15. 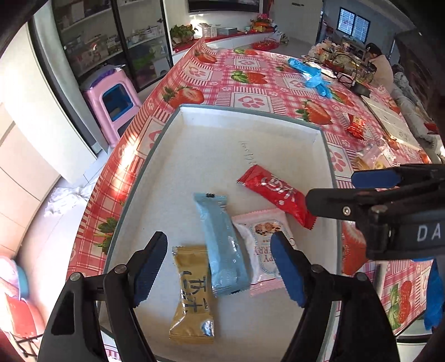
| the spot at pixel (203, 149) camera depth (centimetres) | 21 |
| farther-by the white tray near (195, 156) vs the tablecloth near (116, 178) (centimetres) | 4 |
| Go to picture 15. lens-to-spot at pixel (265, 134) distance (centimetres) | 23 |
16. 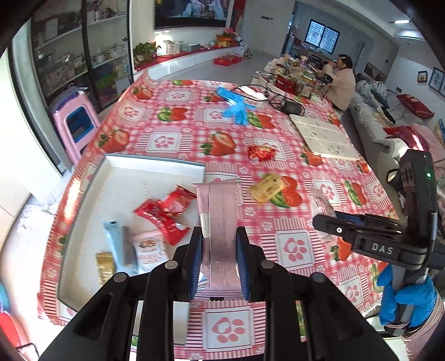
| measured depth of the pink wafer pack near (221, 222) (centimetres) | 11 |
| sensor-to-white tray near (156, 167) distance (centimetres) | 30 |
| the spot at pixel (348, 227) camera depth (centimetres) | 13 |
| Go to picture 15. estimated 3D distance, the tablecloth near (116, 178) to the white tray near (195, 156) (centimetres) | 10 |
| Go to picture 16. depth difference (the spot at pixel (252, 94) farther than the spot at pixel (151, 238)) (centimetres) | 30 |
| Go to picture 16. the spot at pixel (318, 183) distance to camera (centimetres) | 35 |
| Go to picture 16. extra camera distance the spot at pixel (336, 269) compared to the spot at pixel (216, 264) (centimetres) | 13 |
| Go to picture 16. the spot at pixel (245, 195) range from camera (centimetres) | 31 |
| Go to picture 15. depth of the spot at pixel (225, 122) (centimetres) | 23 |
